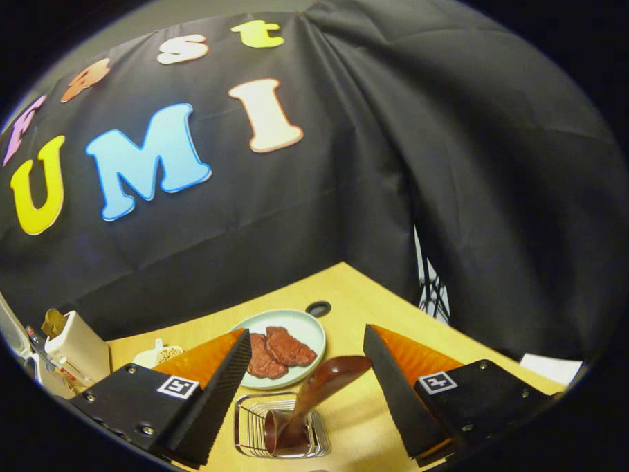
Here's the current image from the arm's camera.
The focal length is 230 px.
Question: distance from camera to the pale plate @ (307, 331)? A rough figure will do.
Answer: 14 in

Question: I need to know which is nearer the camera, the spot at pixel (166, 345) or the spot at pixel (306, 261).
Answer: the spot at pixel (166, 345)

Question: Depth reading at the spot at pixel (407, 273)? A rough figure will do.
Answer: 27 in

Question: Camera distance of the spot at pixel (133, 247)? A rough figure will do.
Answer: 18 in

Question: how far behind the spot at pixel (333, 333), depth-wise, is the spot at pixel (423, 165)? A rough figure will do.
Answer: 7 in

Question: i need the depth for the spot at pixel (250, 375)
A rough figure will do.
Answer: 10 in

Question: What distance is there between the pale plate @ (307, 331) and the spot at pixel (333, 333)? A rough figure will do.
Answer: 2 in

